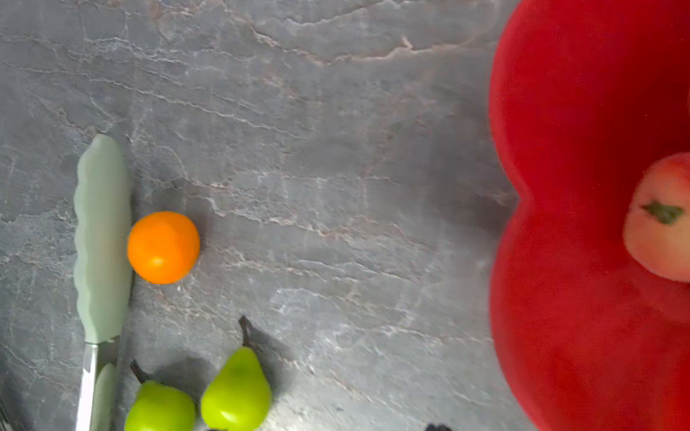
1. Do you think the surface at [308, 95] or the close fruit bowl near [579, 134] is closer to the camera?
close fruit bowl near [579, 134]
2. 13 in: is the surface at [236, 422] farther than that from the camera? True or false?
False
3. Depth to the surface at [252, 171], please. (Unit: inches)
8.1
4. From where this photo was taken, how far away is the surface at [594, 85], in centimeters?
15.4
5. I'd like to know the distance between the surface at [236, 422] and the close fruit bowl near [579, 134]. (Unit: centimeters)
17.4
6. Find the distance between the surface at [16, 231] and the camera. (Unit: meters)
0.236
